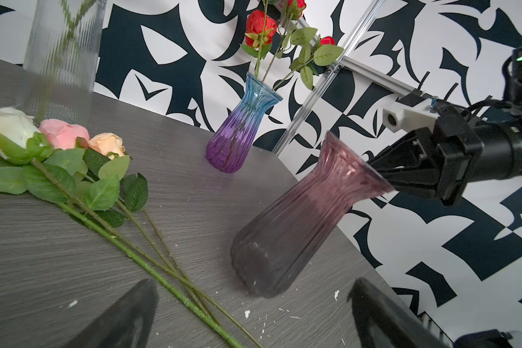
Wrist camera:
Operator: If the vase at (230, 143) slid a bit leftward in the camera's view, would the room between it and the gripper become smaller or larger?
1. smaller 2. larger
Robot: 2. larger
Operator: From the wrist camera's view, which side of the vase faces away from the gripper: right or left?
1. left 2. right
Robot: 1. left
